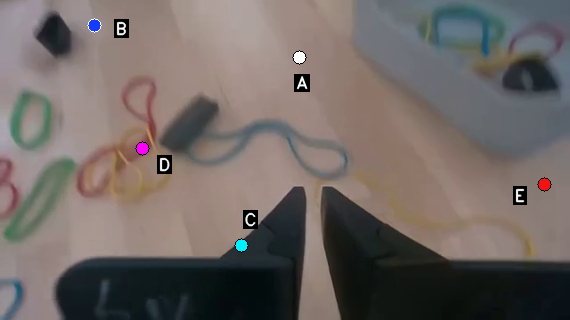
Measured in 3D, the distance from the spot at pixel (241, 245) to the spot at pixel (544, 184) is 236 mm.
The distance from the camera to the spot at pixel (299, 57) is 282 mm.
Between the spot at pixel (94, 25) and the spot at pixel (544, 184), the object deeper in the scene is the spot at pixel (94, 25).
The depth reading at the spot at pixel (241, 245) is 65 mm.
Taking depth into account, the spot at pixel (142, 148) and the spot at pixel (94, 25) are 202 mm apart.
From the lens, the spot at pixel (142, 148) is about 262 mm away.
